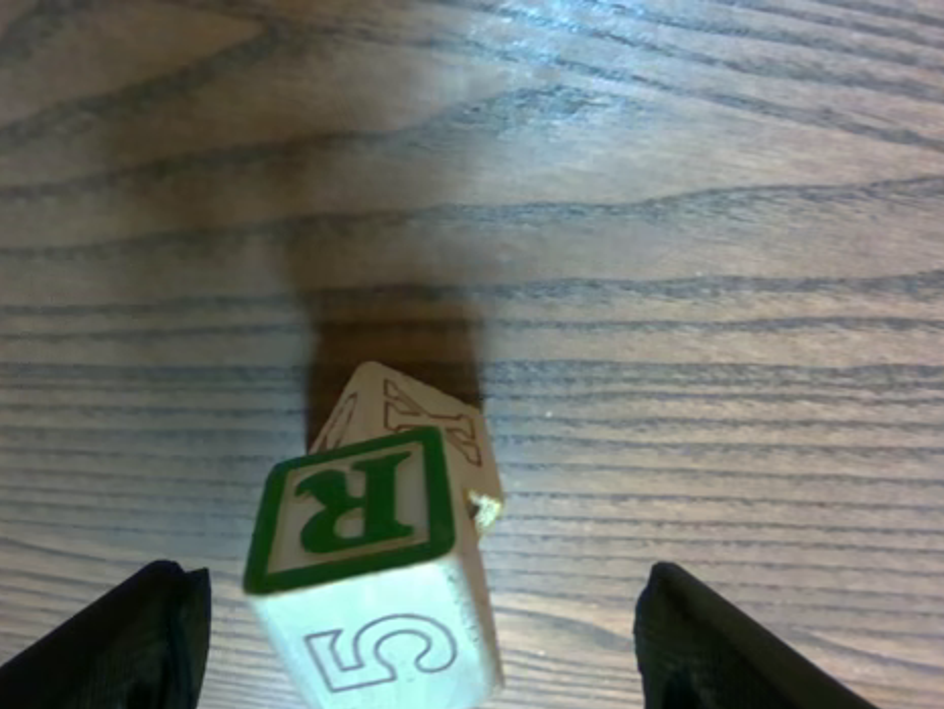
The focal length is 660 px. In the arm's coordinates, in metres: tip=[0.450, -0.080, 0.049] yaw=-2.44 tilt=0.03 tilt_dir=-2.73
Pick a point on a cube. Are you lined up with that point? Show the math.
Cube: at (364, 569)
Going straight down, the gripper lands at: (394, 600)
Error right in the image ~ -0.004 m
Error up in the image ~ 0.012 m
Image right, in the arm's axes = (cos(yaw), sin(yaw)) = (cos(-2.44), sin(-2.44)) = (-0.764, -0.645)
Image up, in the arm's axes = (-sin(yaw), cos(yaw)) = (0.645, -0.764)
Move = error right * image right + error up * image up = -0.004 * (-0.764, -0.645) + 0.012 * (0.645, -0.764) = (0.011, -0.007) m
Target = tip + move = (0.450, -0.080) + (0.011, -0.007) = (0.461, -0.087) m
Distance to move = sqrt(0.011**2 + (-0.007)**2) = 0.013 m
Lined up (within 0.02 m)? 0.013 < 0.02, so yes
